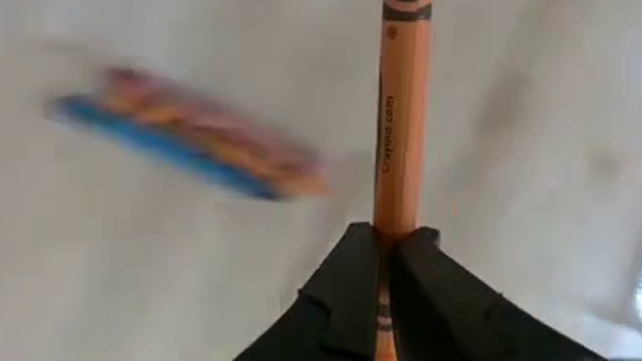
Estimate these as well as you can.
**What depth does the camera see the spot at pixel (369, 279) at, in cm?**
8 cm

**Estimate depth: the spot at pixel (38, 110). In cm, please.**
20 cm

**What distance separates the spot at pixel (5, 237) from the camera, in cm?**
20 cm

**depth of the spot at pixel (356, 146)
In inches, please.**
9 in

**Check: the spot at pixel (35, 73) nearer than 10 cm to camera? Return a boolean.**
false

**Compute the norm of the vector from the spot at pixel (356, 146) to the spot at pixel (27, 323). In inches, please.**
6 in

